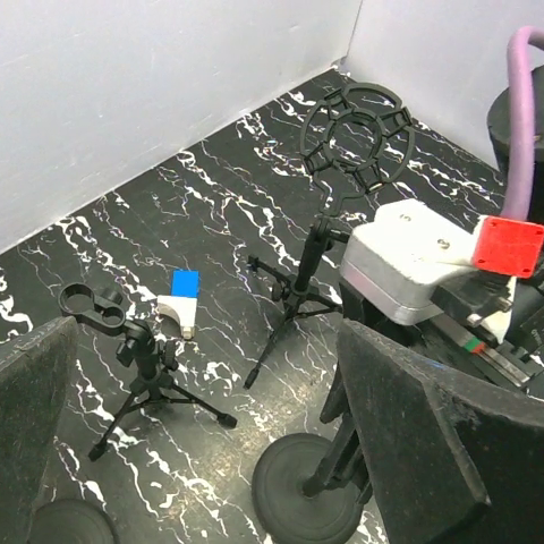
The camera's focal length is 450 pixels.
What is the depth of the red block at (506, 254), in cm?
15.8
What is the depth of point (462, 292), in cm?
16.2
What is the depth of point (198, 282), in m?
0.58
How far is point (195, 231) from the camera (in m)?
0.64
